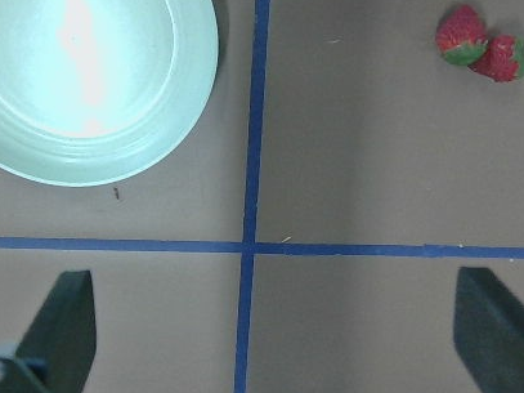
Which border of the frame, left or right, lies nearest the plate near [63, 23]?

Left.

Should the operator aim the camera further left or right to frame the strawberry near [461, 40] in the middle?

Right.

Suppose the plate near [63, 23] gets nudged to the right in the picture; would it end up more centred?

Yes.

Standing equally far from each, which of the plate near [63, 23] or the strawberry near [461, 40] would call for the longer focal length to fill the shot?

The strawberry.

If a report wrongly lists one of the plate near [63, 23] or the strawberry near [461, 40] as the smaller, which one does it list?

The plate.

